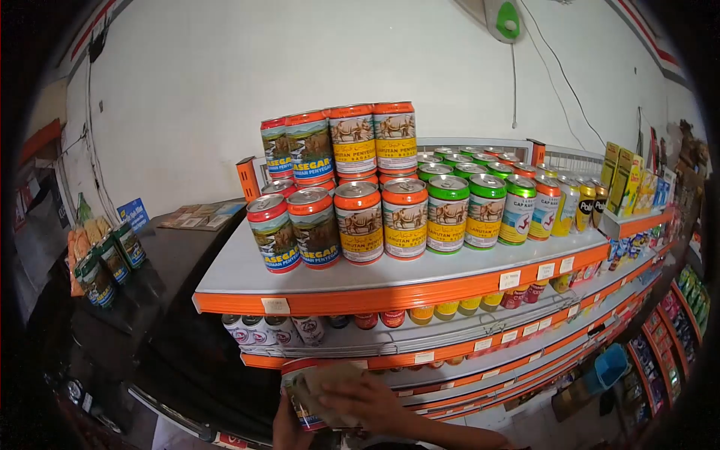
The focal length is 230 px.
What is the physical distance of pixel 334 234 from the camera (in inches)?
13.02

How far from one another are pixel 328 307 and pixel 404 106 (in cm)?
31.2

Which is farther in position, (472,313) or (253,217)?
(472,313)

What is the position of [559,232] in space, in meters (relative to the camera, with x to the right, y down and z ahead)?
(0.376, 0.002, 0.333)

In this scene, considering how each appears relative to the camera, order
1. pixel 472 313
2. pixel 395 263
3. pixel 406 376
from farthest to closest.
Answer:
pixel 406 376
pixel 472 313
pixel 395 263

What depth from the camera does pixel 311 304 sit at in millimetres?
317

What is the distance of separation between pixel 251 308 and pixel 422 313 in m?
0.323

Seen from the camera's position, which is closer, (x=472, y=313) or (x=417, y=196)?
(x=417, y=196)

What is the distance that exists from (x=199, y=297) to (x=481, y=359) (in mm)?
758

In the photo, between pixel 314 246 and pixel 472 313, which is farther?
pixel 472 313

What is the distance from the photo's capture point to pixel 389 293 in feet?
1.033

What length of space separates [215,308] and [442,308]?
440 millimetres

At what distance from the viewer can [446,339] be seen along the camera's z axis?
425mm

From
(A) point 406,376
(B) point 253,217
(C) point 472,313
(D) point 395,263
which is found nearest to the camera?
(B) point 253,217

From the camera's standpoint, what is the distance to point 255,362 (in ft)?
1.385

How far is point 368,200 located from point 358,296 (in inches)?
5.20

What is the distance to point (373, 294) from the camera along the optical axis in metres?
0.314

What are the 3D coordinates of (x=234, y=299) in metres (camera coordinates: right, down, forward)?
(-0.211, 0.109, 0.316)

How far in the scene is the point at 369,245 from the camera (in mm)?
327

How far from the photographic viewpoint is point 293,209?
0.981 feet

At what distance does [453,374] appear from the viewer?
1.851 ft

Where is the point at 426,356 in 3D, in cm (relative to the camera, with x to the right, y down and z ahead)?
(12.4, 25.7, 41.3)

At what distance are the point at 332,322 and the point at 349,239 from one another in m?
0.240
